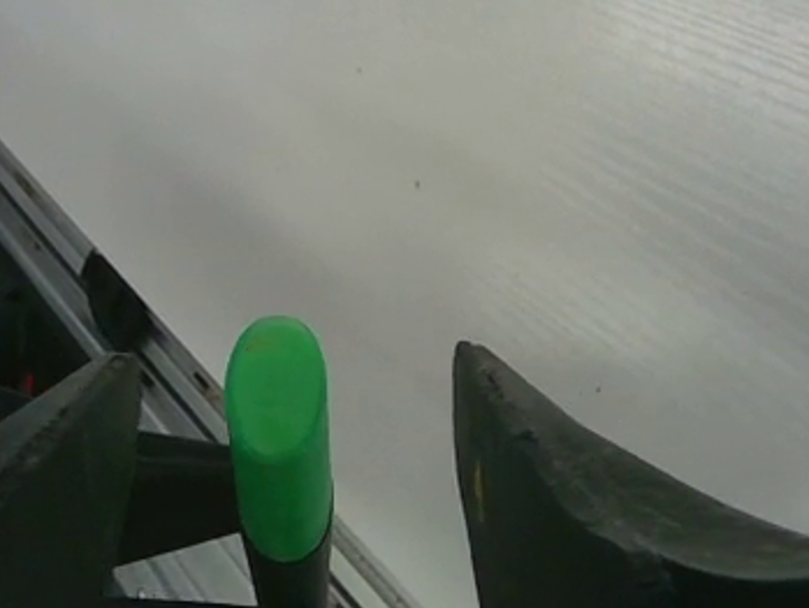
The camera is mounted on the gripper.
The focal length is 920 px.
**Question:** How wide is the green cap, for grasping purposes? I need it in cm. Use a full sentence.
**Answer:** The real width of the green cap is roughly 1.4 centimeters.

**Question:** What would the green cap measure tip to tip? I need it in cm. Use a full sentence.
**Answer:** In the real world, the longest dimension of the green cap is about 4.0 centimeters.

